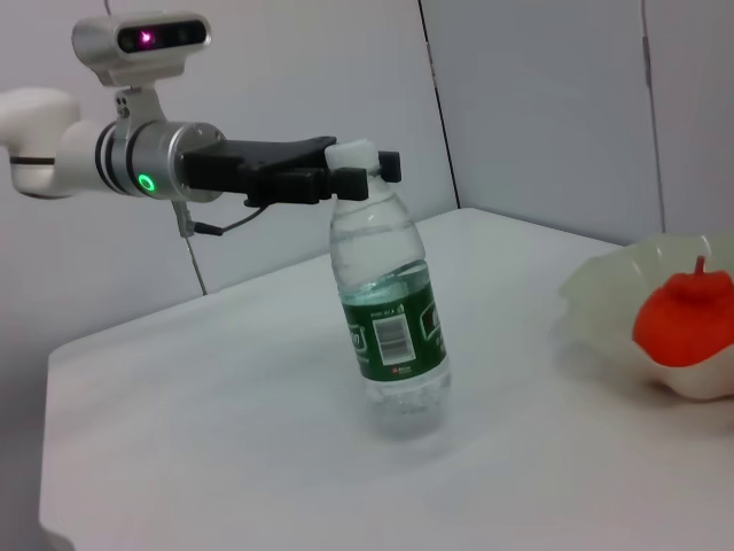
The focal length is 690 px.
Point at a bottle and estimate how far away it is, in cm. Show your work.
Location: (391, 320)
Opposite edges: (340, 298), (429, 278)
Size in pixels = √((429 - 340)² + (298 - 278)²) = 91 px
Physical size ≈ 6.0 cm
Depth = focal length · physical size / size in pixels = 690 · 6.0 / 91 = 45.5 cm
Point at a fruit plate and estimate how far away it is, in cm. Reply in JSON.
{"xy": [598, 294], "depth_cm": 56.1}
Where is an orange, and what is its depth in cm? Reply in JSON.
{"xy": [688, 316], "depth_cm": 46.7}
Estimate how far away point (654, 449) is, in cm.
43.3
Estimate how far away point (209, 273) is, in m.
0.935
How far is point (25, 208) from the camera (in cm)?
82.1
